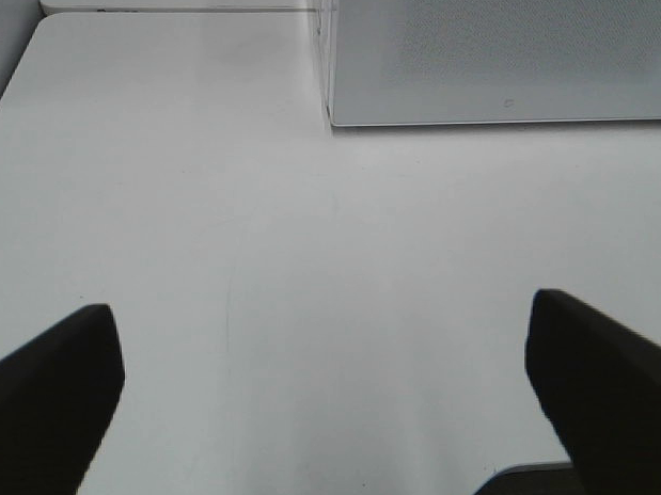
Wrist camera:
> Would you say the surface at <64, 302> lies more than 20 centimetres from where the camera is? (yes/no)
Yes.
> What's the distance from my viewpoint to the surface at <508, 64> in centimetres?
Depth: 48.1 centimetres.
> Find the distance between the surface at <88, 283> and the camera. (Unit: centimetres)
41.8 centimetres.
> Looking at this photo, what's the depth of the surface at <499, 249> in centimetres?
Roughly 45.5 centimetres from the viewpoint.
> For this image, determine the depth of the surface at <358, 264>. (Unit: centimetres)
About 43.9 centimetres from the camera.
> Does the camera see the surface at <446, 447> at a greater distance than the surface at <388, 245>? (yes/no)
No.
